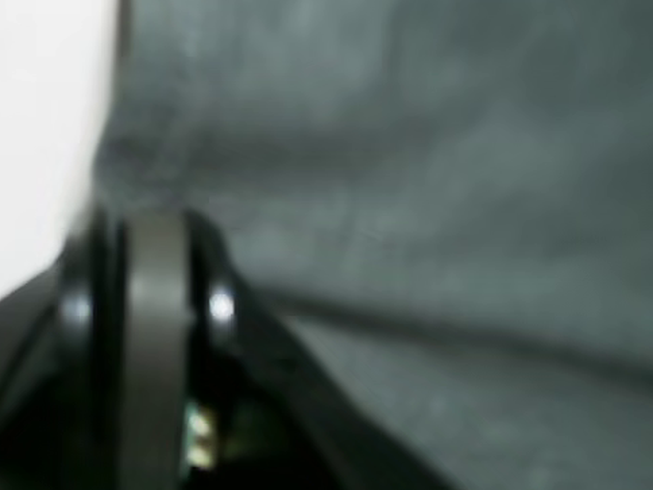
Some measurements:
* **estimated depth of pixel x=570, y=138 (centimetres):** 14.2
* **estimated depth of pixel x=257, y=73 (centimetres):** 12.8
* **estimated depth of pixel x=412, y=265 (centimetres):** 14.2
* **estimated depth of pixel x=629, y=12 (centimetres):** 13.9
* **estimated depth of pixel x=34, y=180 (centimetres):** 12.5
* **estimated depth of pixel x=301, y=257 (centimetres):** 13.6
